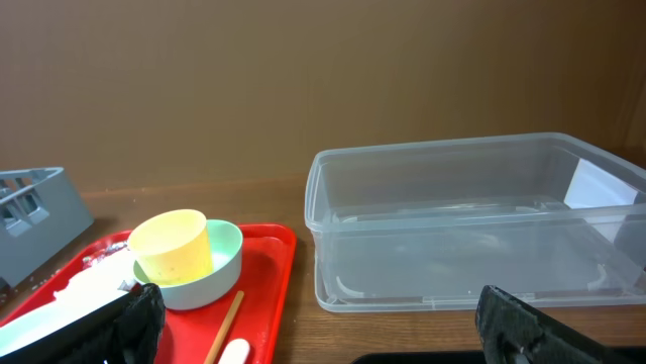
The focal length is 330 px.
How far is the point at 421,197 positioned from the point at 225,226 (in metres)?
0.266

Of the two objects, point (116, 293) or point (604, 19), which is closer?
point (116, 293)

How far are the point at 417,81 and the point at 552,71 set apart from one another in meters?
0.212

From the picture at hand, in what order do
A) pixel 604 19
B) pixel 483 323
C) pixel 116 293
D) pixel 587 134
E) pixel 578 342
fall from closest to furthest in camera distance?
pixel 578 342
pixel 483 323
pixel 116 293
pixel 604 19
pixel 587 134

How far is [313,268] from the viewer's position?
0.388m

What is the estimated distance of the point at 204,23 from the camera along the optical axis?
0.523 meters

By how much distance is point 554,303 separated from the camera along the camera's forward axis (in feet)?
0.991

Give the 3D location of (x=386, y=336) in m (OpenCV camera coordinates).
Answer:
(0.060, 0.140, 0.295)

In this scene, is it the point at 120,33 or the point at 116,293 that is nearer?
the point at 116,293

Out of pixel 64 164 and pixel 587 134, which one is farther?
pixel 64 164

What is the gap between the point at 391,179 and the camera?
446 millimetres

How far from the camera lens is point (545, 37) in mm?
497

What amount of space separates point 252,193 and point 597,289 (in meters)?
0.479

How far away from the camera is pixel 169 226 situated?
0.345 meters

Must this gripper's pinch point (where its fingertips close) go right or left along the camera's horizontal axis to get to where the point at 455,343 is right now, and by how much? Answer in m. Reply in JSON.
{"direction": "right", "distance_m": 0.117}

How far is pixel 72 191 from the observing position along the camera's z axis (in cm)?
50.6

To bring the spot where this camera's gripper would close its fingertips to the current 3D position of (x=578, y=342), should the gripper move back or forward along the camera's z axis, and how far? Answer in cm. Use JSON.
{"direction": "back", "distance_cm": 3.3}

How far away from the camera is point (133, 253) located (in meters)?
0.304

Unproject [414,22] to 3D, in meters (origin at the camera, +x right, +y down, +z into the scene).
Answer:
(0.145, -0.243, 0.501)

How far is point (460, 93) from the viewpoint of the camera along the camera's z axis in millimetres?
545

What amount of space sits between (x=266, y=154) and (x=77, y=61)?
1.189 feet

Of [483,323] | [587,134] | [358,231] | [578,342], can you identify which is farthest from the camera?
[587,134]

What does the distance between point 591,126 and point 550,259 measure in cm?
39.9

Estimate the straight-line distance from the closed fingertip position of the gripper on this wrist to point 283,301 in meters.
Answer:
0.250

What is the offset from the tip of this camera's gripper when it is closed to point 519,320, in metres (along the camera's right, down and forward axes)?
(0.047, -0.002, -0.019)

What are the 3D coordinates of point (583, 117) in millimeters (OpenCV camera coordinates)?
(445, -106, 547)

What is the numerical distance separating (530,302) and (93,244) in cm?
53.5
